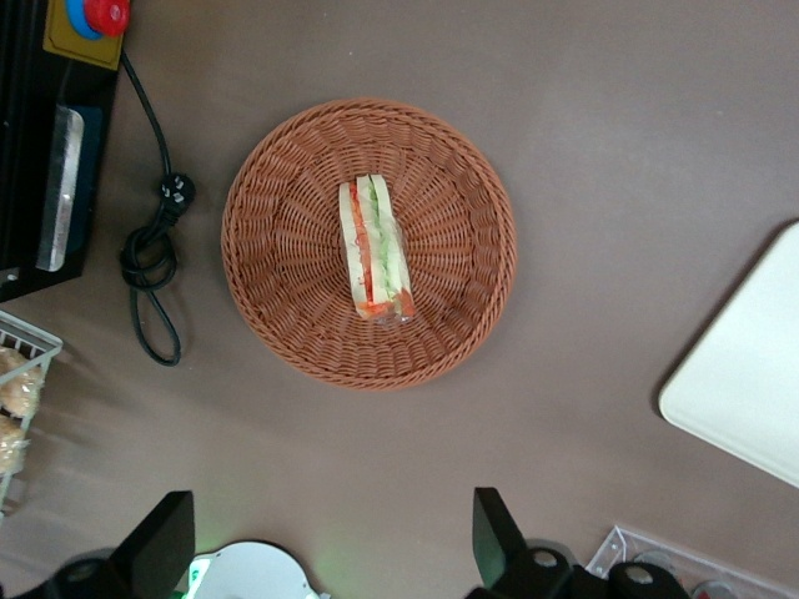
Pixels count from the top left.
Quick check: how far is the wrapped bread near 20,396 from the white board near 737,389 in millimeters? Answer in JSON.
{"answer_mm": 828}
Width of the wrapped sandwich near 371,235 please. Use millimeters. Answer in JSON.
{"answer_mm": 52}
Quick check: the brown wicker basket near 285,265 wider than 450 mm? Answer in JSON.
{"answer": false}
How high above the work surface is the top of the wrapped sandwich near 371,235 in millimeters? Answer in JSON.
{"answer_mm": 130}
